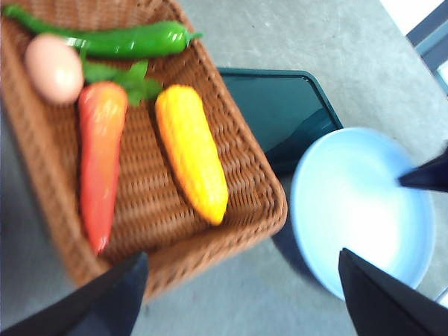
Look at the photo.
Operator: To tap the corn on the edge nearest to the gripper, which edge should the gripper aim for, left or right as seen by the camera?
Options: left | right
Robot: right
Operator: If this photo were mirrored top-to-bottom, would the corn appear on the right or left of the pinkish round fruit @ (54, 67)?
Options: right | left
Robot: right
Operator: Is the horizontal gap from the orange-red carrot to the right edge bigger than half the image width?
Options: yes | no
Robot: yes
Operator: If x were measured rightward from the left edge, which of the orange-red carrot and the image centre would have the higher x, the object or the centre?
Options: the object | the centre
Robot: the centre
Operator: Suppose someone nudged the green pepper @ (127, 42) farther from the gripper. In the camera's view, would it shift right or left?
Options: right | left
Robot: left
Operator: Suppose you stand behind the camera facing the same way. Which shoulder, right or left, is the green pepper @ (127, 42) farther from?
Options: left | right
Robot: right
